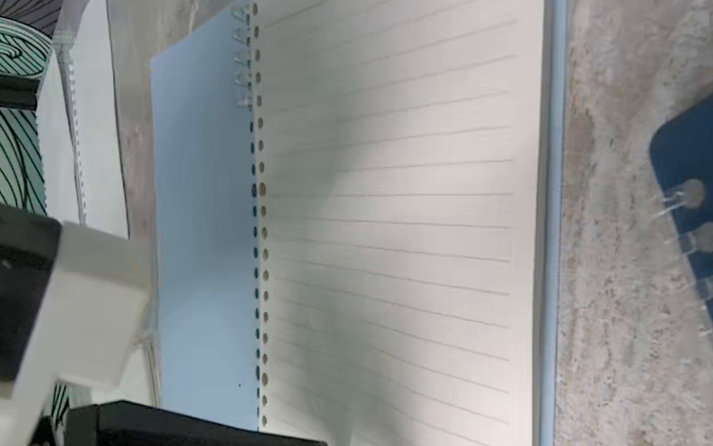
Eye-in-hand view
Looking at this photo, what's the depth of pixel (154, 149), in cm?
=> 44.6 cm
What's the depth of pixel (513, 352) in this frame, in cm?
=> 17.2 cm
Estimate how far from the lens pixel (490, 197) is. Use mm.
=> 181 mm
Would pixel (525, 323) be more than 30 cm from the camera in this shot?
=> no
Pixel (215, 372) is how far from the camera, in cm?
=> 35.7 cm
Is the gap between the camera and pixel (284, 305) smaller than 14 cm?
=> no
